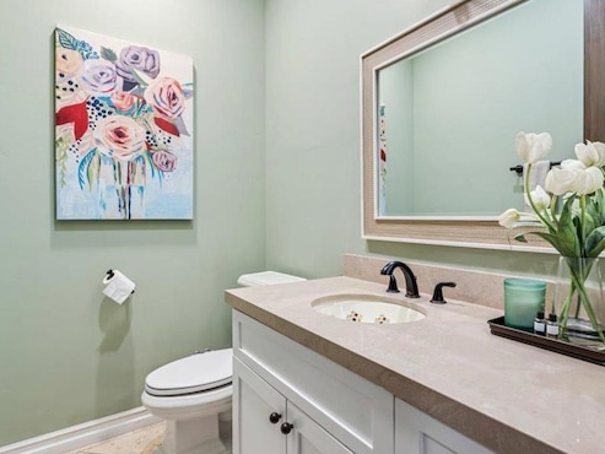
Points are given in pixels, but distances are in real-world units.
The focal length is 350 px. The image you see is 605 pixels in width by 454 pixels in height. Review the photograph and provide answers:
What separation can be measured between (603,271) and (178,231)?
1.84m

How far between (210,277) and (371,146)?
48.0 inches

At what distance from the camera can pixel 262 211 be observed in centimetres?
224

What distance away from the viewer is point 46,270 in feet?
5.60

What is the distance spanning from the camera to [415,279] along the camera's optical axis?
1121mm

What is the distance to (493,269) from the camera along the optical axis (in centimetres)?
97

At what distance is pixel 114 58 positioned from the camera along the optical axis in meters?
1.79

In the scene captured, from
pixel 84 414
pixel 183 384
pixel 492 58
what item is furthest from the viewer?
pixel 84 414

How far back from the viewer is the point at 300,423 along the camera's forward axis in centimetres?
87

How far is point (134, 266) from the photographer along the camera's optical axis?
6.19 ft

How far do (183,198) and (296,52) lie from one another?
1.00 meters

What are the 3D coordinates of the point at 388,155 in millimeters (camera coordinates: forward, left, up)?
(1362, -343, 284)

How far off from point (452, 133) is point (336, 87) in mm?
674

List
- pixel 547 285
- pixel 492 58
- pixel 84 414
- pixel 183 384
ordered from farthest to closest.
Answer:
pixel 84 414 > pixel 183 384 > pixel 492 58 > pixel 547 285

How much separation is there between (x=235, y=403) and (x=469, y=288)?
883 mm

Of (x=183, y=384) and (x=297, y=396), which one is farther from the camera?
(x=183, y=384)

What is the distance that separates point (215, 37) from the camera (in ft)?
6.80

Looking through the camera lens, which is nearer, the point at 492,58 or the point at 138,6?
the point at 492,58

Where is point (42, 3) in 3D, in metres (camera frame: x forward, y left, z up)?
(1.67, 1.14, 0.99)

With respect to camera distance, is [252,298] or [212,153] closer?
[252,298]

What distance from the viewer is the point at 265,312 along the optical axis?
100 cm

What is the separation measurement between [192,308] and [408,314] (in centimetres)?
137

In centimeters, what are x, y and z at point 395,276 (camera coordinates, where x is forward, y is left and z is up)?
(128, -35, -18)
